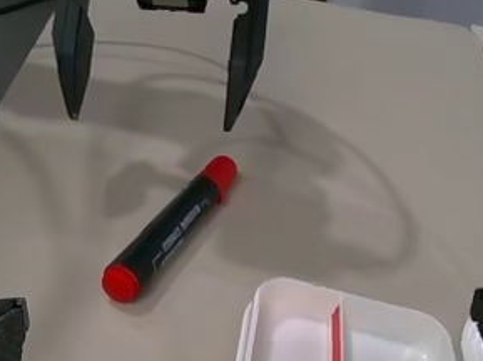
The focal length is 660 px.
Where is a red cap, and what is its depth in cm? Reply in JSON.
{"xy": [122, 284], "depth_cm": 27.7}
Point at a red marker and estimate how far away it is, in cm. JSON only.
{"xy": [156, 244], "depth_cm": 29.4}
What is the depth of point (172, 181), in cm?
35.8
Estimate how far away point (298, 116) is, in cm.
44.0
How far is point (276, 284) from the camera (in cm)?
29.1
